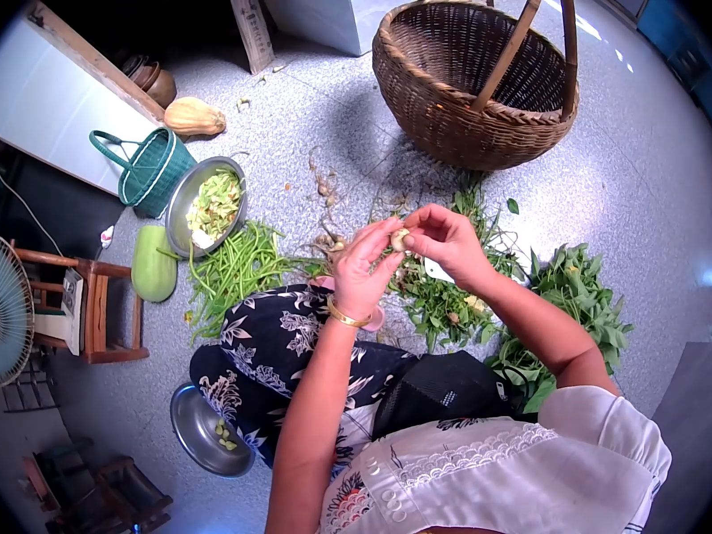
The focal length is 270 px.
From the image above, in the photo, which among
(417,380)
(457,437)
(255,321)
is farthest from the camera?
(255,321)

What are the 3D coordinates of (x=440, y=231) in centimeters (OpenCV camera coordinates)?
(10.7, -4.6, 33.5)

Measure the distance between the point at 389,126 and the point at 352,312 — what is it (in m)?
0.701

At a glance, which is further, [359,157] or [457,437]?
[359,157]

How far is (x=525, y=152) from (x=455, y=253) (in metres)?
0.356

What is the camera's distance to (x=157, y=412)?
75.3cm

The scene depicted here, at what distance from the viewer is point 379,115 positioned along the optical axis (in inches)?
31.09

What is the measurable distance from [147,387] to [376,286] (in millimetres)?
1064

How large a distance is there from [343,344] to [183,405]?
30.52 inches

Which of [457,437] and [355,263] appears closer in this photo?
[457,437]

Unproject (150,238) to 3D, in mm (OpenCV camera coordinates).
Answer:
(-648, -93, 678)

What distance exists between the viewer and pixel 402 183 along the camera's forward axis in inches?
29.83

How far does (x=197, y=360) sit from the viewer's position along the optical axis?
1.164ft

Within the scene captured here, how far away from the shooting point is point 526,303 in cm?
27.2

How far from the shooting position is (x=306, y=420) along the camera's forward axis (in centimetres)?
28.6

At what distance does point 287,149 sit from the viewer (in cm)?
82.1

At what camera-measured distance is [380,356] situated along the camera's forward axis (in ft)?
1.246

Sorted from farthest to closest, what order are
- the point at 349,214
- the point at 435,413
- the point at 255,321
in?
the point at 349,214 > the point at 255,321 > the point at 435,413

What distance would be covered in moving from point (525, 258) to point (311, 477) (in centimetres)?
74.0

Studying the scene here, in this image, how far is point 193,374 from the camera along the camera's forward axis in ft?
1.151

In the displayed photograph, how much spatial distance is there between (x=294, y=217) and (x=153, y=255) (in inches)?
18.82

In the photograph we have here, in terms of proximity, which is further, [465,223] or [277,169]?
[277,169]

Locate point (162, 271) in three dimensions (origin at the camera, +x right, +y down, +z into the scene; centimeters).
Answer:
(-61.4, 1.0, 70.8)
